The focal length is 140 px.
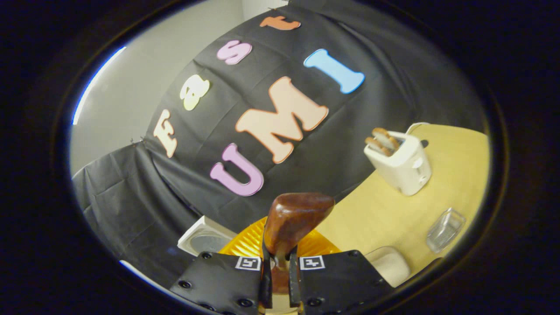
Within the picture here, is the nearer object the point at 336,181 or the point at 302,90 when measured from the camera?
the point at 302,90

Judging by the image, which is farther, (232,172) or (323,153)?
(232,172)

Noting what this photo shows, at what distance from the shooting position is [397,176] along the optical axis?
323mm

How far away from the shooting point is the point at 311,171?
0.662m

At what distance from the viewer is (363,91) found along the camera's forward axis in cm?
50.7

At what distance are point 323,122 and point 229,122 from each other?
0.453 meters

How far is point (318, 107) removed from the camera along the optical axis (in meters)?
0.585

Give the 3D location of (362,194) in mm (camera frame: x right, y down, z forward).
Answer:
(356, 160, 513)

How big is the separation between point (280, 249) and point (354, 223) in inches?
19.13

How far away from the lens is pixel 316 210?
6.3 centimetres

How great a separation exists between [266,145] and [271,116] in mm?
154

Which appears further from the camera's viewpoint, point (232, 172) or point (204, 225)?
point (232, 172)

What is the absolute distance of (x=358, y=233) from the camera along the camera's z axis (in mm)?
362

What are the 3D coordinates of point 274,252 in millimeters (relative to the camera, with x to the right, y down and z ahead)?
(-3, 71, 77)

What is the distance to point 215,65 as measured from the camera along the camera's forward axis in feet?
1.925

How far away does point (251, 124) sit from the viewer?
2.093 ft

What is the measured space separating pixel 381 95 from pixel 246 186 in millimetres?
877

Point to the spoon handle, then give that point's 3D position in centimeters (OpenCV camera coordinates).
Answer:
[291, 225], at (0.6, 3.6, 6.4)
